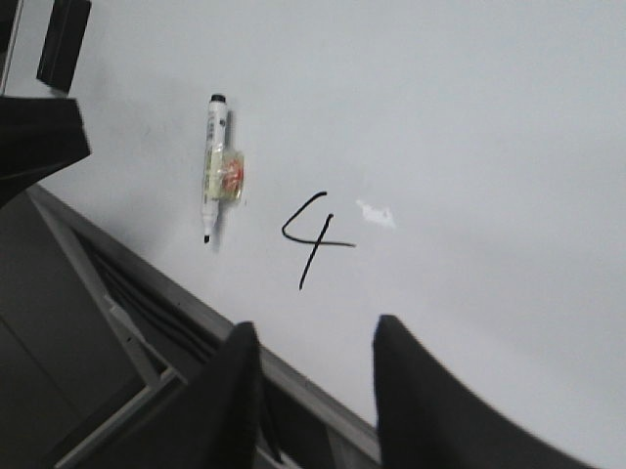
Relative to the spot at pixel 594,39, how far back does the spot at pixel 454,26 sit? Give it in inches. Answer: Around 2.1 in, I think.
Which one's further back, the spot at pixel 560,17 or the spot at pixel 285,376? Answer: My answer is the spot at pixel 285,376.
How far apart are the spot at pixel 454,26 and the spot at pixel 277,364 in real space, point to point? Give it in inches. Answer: Roughly 11.2 in.
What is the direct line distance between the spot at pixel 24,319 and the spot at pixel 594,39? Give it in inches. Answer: It comes to 45.6 in.
